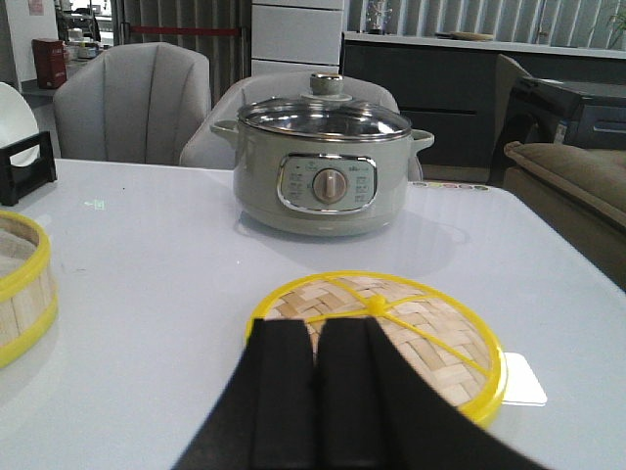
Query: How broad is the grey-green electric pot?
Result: roughly 23.5 cm
